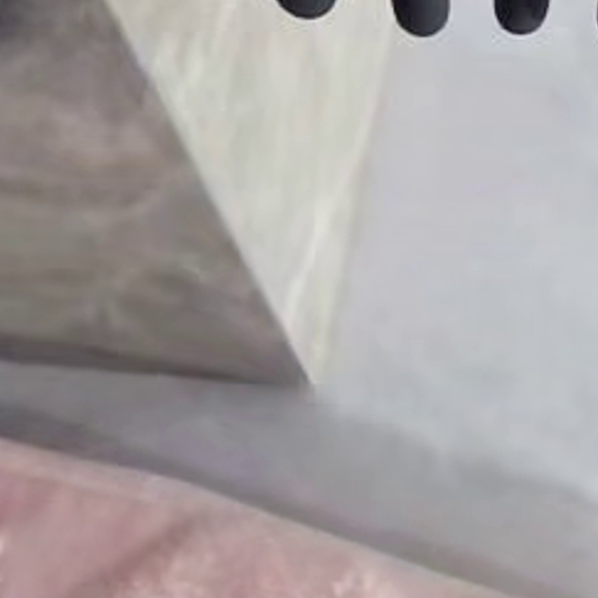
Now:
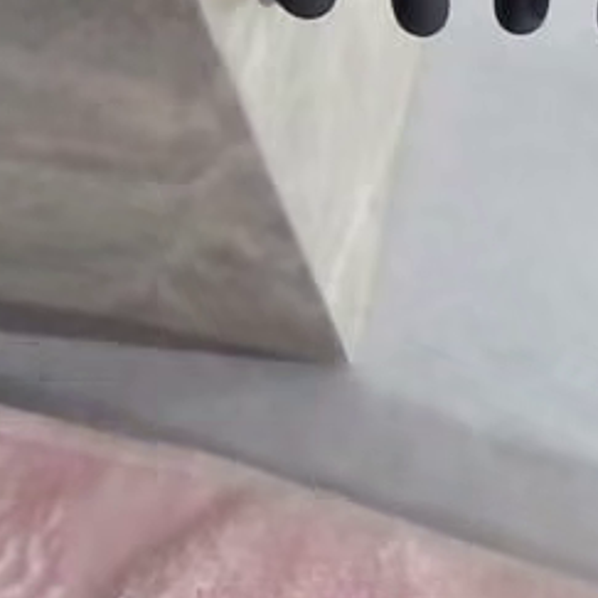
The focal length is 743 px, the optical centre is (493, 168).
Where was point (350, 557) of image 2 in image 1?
[303, 591]
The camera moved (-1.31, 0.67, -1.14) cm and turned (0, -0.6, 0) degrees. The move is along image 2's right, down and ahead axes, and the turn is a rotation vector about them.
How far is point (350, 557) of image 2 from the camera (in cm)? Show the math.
Same point in image 1: (303, 591)
Lens distortion: small
Corrected for the turn = (303, 591) rotated by (0, 0.6, 0) degrees = (311, 590)
Shift in x = 311 - 350 = -39 px
Pixels from centre = 311 - 493 = -182 px
Depth = (focal length * move right - pixels from centre * move ahead) / shift = (743 * (-1.31) - (-182) * (-1.14)) / (-39) = (-973.33 - 207.48) / (-39) = -1180.81 / (-39) = 30.3 cm
